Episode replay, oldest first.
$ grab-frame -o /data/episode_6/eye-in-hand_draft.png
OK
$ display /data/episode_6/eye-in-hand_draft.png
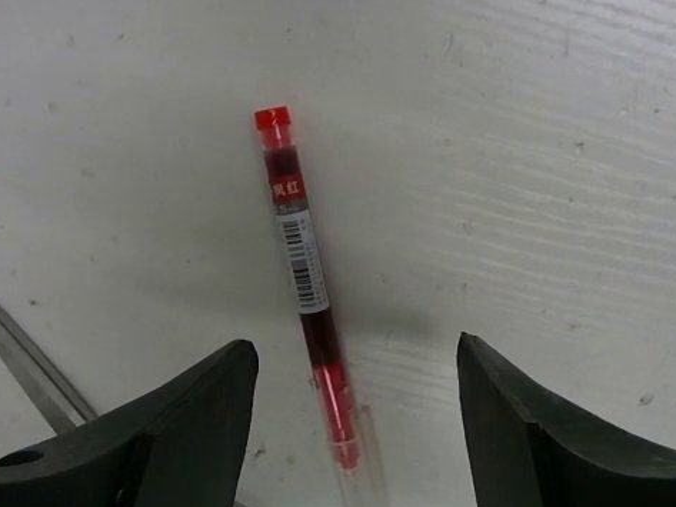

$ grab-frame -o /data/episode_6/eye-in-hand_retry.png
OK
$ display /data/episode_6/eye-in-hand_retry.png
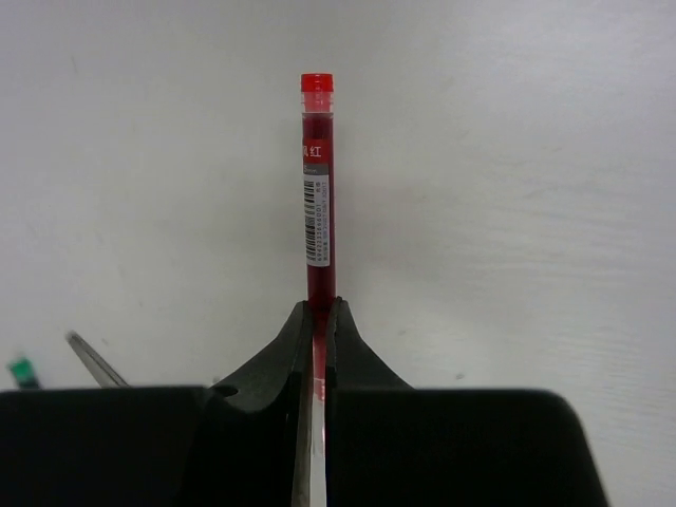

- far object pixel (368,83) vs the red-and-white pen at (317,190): Pixel (368,83)
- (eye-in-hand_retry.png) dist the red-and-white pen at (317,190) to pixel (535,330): 12 cm
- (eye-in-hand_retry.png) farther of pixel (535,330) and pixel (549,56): Pixel (535,330)
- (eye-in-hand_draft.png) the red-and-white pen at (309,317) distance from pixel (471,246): 5 cm
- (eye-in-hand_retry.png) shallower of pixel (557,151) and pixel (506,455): Pixel (506,455)
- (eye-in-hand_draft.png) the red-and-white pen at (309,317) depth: 17 cm
